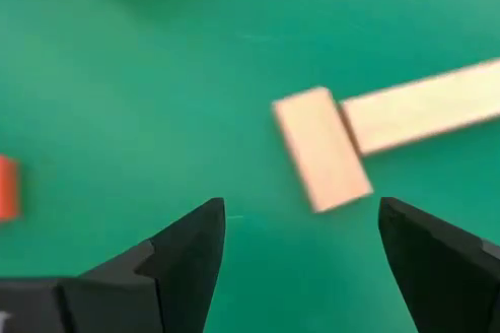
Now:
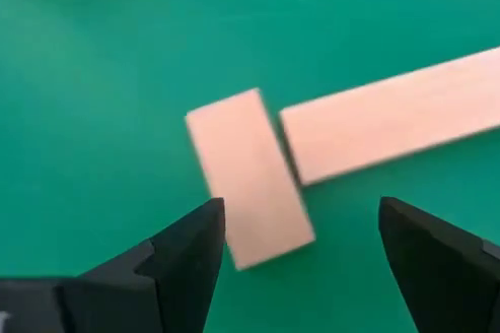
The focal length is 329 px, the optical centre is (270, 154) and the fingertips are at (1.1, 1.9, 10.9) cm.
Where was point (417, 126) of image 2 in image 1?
[436, 116]
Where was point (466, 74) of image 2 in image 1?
[466, 81]
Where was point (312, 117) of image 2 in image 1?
[366, 108]
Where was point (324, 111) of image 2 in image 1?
[373, 104]
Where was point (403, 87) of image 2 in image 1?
[426, 90]
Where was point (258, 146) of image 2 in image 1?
[328, 127]
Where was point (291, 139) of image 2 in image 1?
[352, 123]
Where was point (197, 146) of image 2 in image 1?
[284, 125]
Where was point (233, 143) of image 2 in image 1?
[313, 123]
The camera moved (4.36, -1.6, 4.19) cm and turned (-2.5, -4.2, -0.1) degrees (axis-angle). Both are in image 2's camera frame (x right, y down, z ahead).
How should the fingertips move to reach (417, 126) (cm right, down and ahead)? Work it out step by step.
Same point in image 1: (436, 116)
Lens distortion: small
Corrected for the turn = (436, 116) rotated by (2.5, 4.2, 0.1) degrees = (469, 100)
Shift in x = 469 − 417 = 52 px
Pixels from centre = 469 − 270 = 199 px
Depth = (focal length × move right − pixels from centre × move ahead) / shift = (329 × 4.36 − 199 × 4.19) / 52 = (1434.44 − 833.81) / 52 = 600.63 / 52 = 11.6 cm
Right of the camera = (x − centre x) × depth / focal length = (417 − 270) × 11.6 / 329 = 5.2 cm
Down from the camera = (y − centre y) × depth / focal length = (126 − 154) × 11.6 / 329 = -1.0 cm
Offset = (right, down, depth) − fingertips = (5.2, -1.0, 11.6) − (1.1, 1.9, 10.9) = (4.1, -2.9, 0.7) cm
If I closed now, would that point be between the fingertips? no
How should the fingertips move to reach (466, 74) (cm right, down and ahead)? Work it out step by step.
Same point in image 1: (466, 81)
Lens distortion: small
Corrected for the turn = (466, 81) rotated by (2.5, 4.2, 0.1) degrees = (503, 62)
Shift in x = 503 − 466 = 37 px
Pixels from centre = 503 − 270 = 233 px
Depth = (focal length × move right − pixels from centre × move ahead) / shift = (329 × 4.36 − 233 × 4.19) / 37 = (1434.44 − 976.27) / 37 = 458.17 / 37 = 12.4 cm
Right of the camera = (x − centre x) × depth / focal length = (466 − 270) × 12.4 / 329 = 7.4 cm
Down from the camera = (y − centre y) × depth / focal length = (74 − 154) × 12.4 / 329 = -3.0 cm
Offset = (right, down, depth) − fingertips = (7.4, -3.0, 12.4) − (1.1, 1.9, 10.9) = (6.3, -4.9, 1.5) cm
If I closed now, would that point be between the fingertips? no
